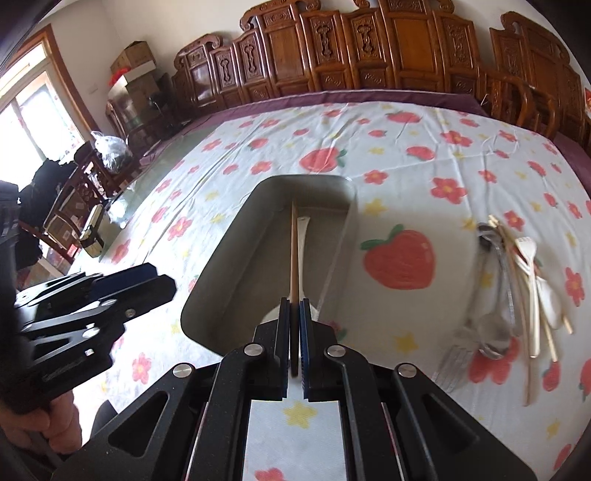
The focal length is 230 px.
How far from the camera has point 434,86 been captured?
738 millimetres

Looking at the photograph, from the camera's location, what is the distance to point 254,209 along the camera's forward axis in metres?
0.265

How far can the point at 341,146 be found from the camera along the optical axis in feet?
1.231

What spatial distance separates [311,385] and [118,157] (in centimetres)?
194.8

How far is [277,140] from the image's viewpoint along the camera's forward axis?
0.458 m

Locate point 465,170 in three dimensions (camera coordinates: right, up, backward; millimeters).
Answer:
(265, 122, -263)

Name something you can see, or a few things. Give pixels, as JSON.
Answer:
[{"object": "thin brown wooden chopstick", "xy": [293, 251]}]

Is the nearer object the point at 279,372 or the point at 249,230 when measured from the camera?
the point at 279,372

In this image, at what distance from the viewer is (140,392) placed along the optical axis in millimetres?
192

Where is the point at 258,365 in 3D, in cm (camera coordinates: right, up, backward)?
(-1.4, -4.3, -7.7)

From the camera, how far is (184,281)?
0.923 ft

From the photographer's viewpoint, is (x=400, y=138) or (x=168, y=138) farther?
(x=168, y=138)

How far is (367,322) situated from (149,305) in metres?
0.173

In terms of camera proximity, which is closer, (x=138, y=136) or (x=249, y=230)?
(x=249, y=230)

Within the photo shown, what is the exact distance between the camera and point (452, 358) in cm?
14.4

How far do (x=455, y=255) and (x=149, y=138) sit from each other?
1883 mm

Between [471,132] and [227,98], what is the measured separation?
4.894 ft

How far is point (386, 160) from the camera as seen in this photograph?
320 mm
